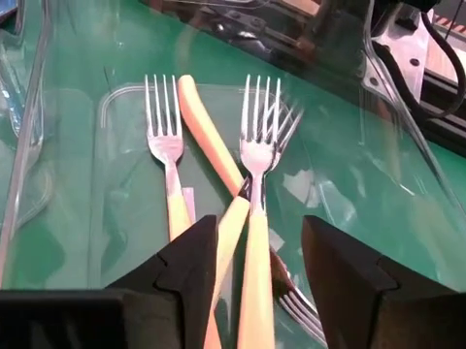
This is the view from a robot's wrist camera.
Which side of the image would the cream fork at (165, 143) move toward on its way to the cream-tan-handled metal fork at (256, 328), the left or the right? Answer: right
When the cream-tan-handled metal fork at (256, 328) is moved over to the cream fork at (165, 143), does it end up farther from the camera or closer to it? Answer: farther
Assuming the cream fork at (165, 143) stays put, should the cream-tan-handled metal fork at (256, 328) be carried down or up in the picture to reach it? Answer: up
